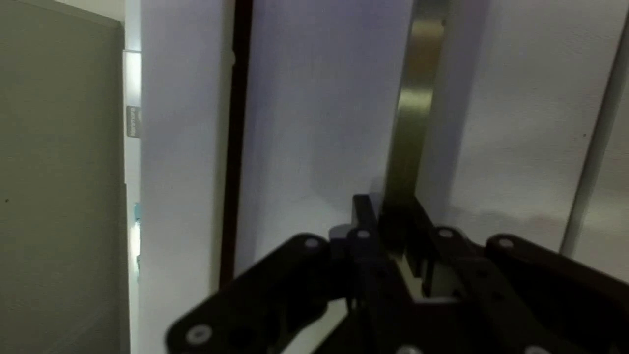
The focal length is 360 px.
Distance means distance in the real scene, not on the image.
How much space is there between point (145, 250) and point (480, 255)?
141mm

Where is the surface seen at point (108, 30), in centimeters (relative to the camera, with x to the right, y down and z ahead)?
(-44.0, -31.1, 76.1)

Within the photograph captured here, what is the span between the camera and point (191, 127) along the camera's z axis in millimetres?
154

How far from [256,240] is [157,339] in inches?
2.61

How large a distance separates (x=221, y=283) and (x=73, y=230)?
737mm

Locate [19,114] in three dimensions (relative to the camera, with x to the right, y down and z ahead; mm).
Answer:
(-486, -103, 589)

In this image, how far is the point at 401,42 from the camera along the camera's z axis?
15.3cm

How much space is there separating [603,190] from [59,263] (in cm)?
86.8

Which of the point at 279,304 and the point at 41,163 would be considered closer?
the point at 279,304

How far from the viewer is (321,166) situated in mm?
168

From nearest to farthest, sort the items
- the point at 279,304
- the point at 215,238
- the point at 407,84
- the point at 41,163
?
the point at 279,304
the point at 407,84
the point at 215,238
the point at 41,163

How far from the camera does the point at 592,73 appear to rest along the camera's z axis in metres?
0.147

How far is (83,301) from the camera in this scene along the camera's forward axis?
80.7cm

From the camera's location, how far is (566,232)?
16.3cm

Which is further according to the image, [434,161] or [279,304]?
[434,161]

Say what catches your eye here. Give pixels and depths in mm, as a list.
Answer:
- long metal handle (415, 113): 141 mm
- dark strip (238, 137): 166 mm
- top drawer (314, 123): 164 mm

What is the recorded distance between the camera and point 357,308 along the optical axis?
0.315 ft

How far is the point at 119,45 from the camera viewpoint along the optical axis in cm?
80.1
